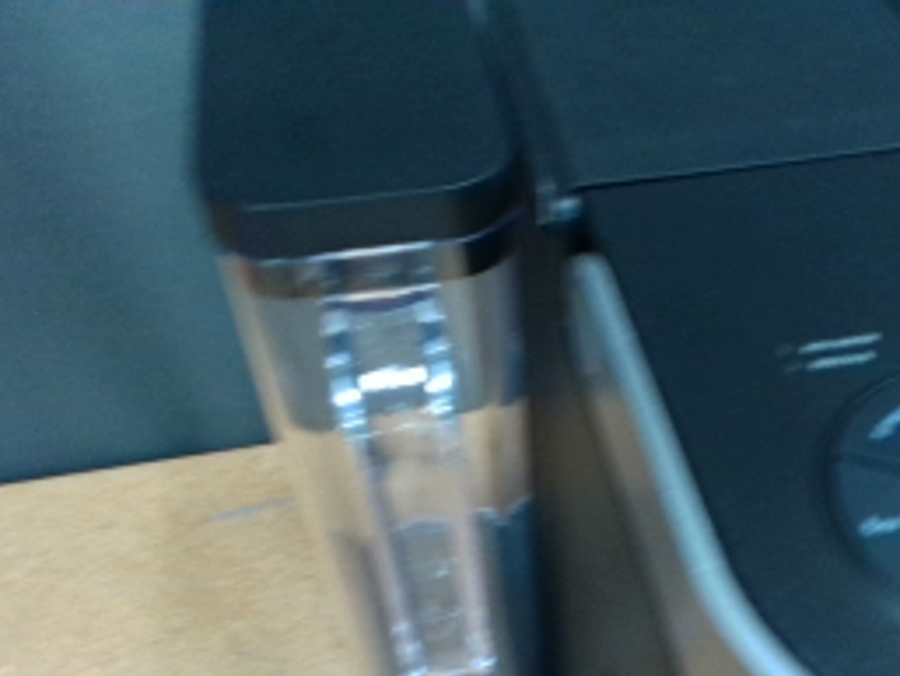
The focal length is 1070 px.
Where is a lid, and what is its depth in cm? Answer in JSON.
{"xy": [355, 131], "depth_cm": 26.3}
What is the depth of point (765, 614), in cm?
16.8
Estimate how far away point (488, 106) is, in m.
0.27
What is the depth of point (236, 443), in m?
0.61
